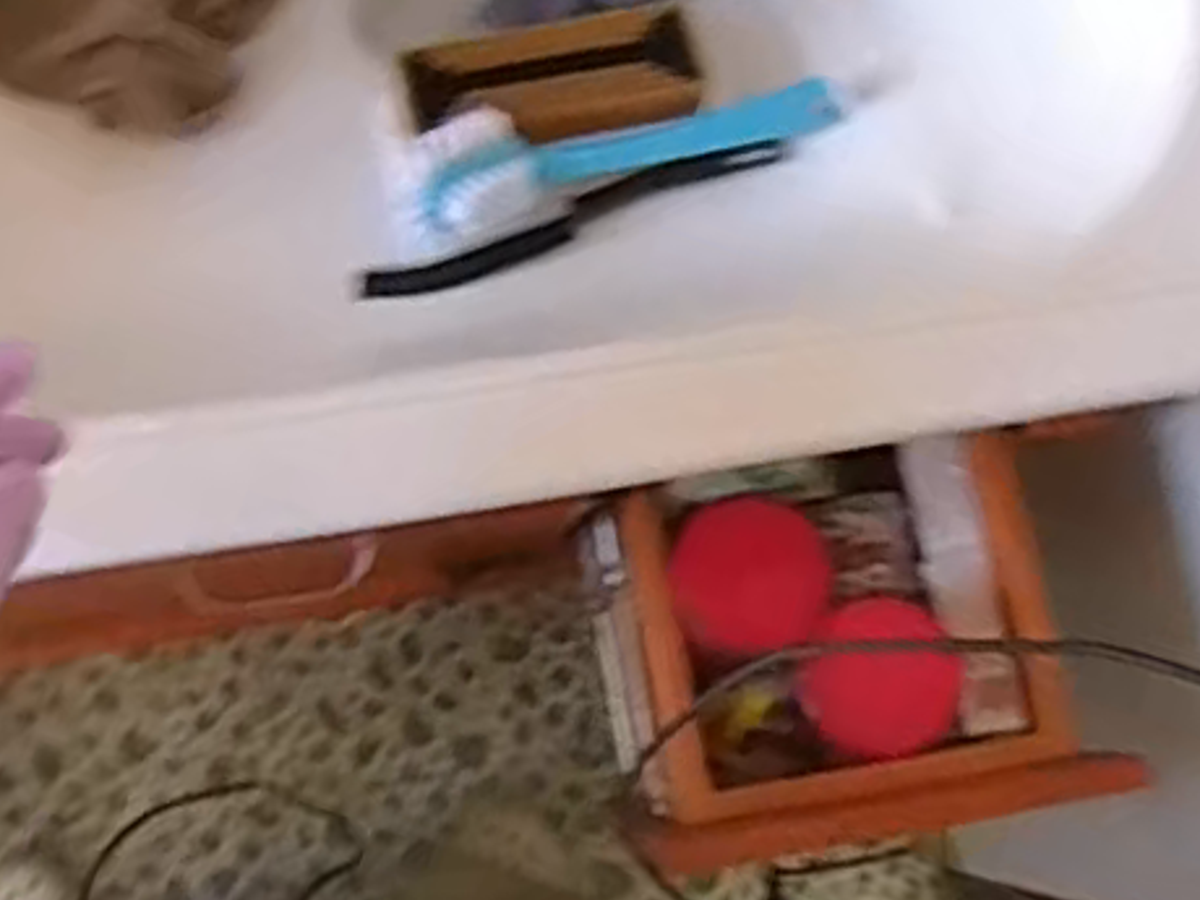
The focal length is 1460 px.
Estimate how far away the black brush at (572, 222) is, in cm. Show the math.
Edge pixels: (361, 300), (785, 145)
True size across the view ≈ 20.6 cm
Size in the image = √((785 - 361)² + (300 - 145)²) = 451 px
Distance = focal length · true size / size in the image = 1460 · 20.6 / 451 = 66.7 cm
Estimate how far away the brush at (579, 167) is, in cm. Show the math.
Edge pixels: (402, 219), (852, 86)
True size across the view ≈ 21.2 cm
Size in the image = √((852 - 402)² + (219 - 86)²) = 469 px
Distance = focal length · true size / size in the image = 1460 · 21.2 / 469 = 66.0 cm
